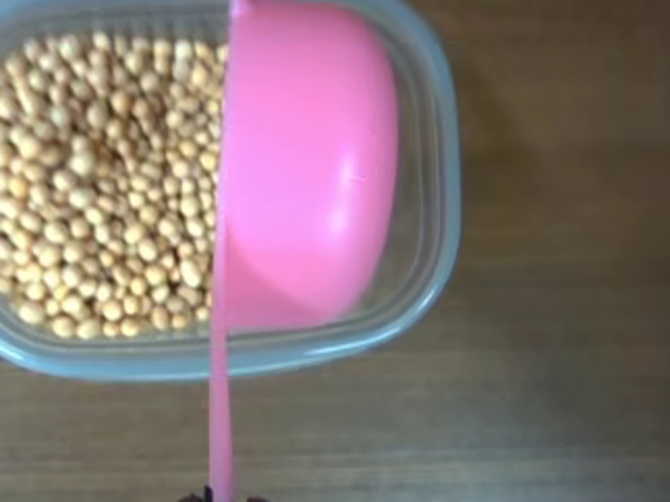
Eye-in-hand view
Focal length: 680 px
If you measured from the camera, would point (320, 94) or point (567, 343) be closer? Point (320, 94)
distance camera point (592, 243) 12.5 inches
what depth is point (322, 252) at 4.3 inches
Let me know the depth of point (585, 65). 12.4 inches
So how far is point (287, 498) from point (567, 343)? 5.6 inches
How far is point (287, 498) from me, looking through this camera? 11.1 inches
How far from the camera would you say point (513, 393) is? 12.2 inches
